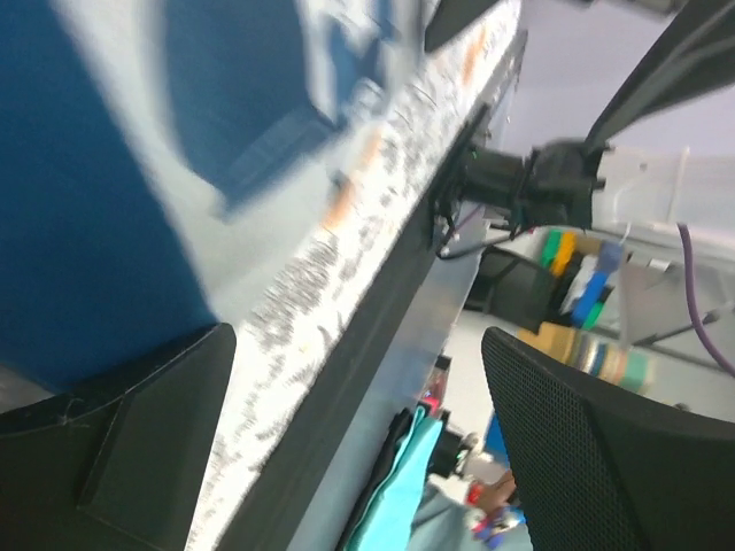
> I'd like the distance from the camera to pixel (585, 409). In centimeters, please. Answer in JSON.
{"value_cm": 8.1}
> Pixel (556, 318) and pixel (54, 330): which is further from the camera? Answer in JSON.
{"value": "pixel (556, 318)"}
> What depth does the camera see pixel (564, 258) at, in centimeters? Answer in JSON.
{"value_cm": 256.0}
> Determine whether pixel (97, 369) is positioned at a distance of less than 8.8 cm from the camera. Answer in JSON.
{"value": false}
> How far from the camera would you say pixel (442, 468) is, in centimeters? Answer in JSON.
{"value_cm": 99.0}
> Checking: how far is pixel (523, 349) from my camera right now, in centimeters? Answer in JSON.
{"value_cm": 11.7}
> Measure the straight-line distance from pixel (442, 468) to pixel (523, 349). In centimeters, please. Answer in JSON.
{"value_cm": 97.1}
